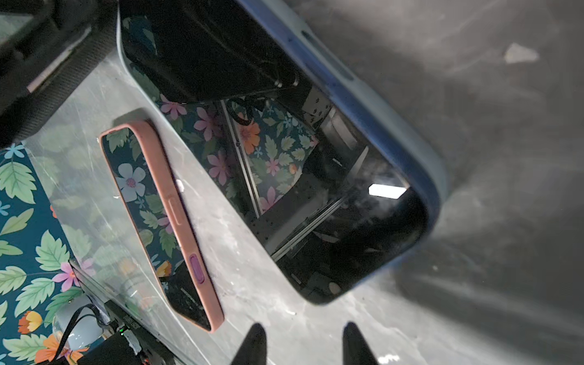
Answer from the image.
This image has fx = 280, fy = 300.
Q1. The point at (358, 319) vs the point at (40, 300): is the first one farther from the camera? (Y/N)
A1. N

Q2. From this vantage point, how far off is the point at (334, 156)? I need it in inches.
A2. 3.7 inches

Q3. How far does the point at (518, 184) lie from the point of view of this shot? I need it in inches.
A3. 2.7 inches

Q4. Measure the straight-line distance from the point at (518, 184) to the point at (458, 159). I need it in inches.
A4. 0.6 inches

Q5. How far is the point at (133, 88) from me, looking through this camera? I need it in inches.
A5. 6.8 inches

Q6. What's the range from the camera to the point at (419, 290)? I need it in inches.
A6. 3.8 inches

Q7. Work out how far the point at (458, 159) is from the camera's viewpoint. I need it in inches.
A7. 2.9 inches

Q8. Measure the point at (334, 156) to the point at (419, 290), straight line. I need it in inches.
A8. 2.1 inches

